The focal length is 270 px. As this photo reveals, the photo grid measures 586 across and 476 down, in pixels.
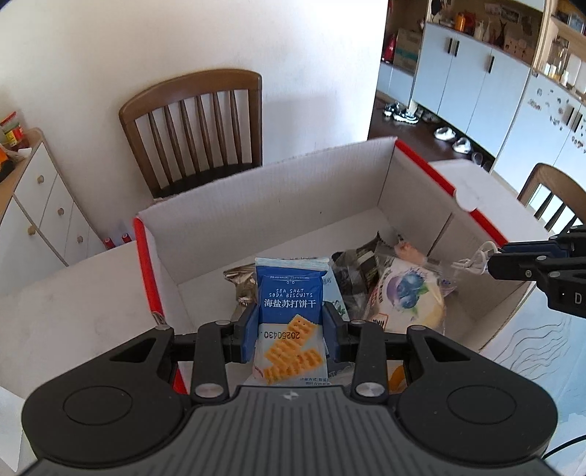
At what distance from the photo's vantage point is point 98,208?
855 mm

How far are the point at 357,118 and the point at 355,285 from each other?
3.595ft

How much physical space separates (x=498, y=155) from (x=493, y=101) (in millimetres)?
416

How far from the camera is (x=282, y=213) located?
0.280 meters

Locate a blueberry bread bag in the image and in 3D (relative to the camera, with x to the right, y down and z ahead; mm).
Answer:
[407,293], at (82, 35, 178)

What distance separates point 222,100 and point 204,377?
901 millimetres

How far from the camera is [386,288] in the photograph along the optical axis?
187 millimetres

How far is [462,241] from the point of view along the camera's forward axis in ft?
0.780

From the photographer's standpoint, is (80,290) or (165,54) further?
(165,54)

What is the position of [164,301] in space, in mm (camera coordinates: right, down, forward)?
(-86, 40, 172)

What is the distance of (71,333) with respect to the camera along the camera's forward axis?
232 mm

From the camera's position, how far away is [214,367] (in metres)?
0.070

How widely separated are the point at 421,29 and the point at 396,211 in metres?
2.424

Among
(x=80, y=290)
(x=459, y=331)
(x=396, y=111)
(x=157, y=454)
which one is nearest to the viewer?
(x=157, y=454)

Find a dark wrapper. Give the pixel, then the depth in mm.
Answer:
(352, 271), 245 mm

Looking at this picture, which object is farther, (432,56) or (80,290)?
(432,56)

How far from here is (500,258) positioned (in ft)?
0.463

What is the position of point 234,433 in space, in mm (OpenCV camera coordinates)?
(-11, 39, 46)

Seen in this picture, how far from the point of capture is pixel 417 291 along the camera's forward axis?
7.01 inches
